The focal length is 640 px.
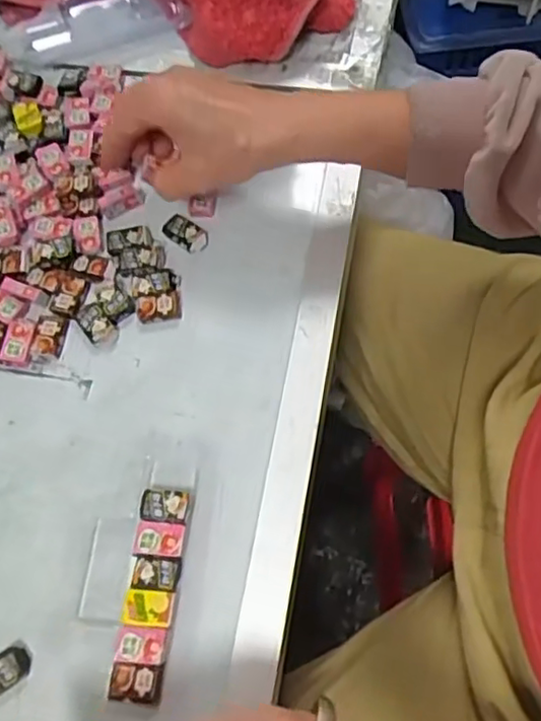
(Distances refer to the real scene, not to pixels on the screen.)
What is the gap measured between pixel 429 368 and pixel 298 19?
273mm

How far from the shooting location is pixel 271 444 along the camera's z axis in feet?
1.28

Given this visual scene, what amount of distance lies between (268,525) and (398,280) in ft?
0.74

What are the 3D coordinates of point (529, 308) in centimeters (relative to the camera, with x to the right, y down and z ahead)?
(18.6, -3.7, 44.4)

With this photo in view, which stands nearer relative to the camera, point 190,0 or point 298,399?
point 298,399

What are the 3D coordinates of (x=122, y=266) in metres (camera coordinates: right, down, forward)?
(-0.096, -0.063, 0.432)

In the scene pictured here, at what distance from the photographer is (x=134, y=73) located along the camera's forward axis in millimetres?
485

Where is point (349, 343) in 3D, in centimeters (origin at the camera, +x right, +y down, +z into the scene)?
(6.8, -1.5, 54.0)

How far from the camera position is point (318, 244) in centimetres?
43.5

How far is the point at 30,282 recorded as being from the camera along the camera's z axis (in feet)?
1.41

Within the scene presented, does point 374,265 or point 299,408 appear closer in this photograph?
point 299,408

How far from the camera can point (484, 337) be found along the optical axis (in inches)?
18.01

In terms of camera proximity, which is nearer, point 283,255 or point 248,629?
point 248,629

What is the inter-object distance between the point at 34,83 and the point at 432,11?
0.54m

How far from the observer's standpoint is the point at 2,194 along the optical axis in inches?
17.71

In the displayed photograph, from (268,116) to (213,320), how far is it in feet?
0.44

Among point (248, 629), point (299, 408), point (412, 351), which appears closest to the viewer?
point (248, 629)

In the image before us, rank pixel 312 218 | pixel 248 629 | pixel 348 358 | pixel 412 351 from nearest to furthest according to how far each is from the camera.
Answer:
pixel 248 629 → pixel 312 218 → pixel 412 351 → pixel 348 358

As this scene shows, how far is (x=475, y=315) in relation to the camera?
46.9 cm

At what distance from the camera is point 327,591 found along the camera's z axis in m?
0.95

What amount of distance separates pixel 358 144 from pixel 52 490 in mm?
266

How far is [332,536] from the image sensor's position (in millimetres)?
980
